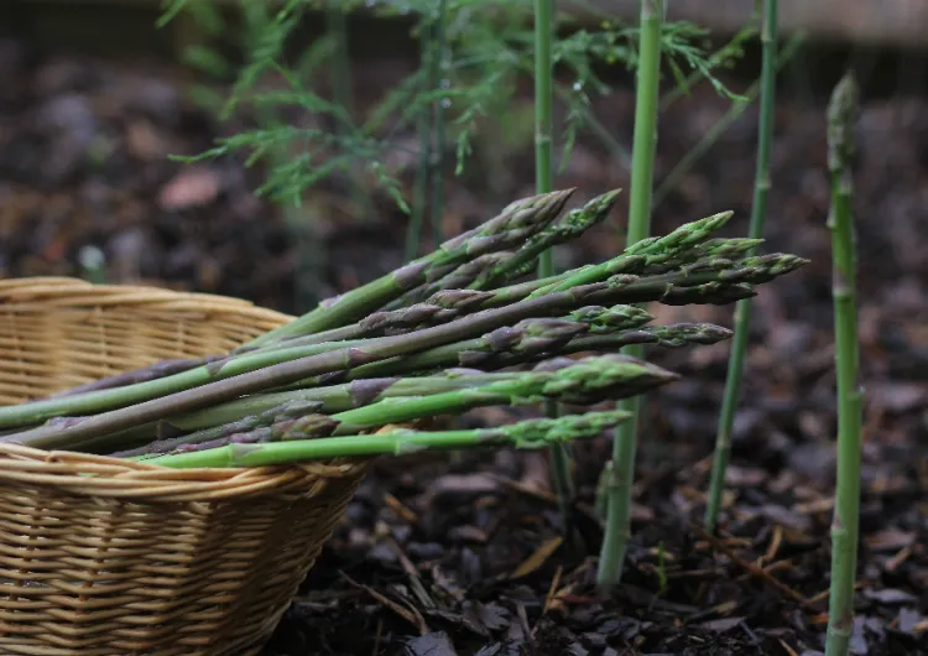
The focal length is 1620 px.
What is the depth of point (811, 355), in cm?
77.4
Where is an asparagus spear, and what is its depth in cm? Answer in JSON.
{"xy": [472, 301], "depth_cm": 45.5}
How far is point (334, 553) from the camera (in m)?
0.55
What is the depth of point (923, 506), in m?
0.61
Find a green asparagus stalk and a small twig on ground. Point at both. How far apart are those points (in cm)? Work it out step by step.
Green asparagus stalk: at (416, 385), depth ≈ 42.7 cm
Small twig on ground: at (751, 567), depth ≈ 52.8 cm
Difference in the image plane ≈ 12.4 cm
Depth difference = 52.8 - 42.7 = 10.1 cm
Total distance = √(difference in the image plane² + depth difference²) = √(12.4² + 10.1²) = 16.0 cm
